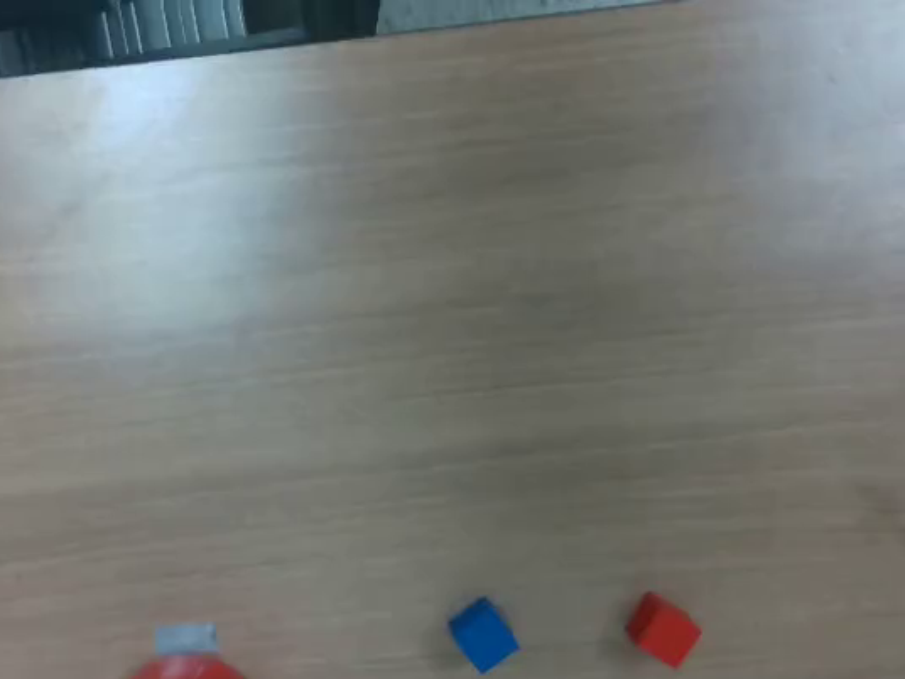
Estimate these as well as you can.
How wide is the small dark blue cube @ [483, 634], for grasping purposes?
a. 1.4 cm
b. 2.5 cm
b.
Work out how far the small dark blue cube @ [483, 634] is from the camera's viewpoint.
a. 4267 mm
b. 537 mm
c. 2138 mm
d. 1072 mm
b.
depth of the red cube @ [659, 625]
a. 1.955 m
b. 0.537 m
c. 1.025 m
b.
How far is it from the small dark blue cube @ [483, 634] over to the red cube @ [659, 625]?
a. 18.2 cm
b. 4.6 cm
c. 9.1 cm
c.
